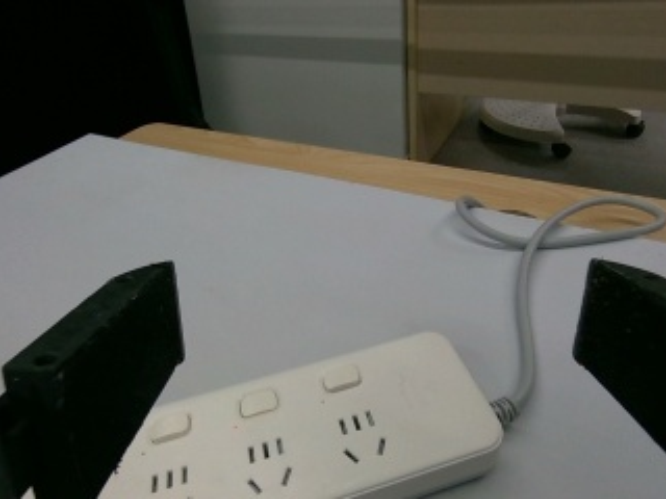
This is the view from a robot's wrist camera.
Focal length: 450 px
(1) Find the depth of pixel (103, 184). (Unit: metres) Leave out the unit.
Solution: 0.490
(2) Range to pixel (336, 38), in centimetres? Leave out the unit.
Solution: 138.7
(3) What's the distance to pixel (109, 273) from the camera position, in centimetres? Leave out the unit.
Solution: 36.0
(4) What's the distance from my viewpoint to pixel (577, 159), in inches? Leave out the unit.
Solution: 61.2
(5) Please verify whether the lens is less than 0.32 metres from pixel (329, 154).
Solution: no
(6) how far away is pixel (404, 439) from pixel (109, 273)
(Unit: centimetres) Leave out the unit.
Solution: 27.4
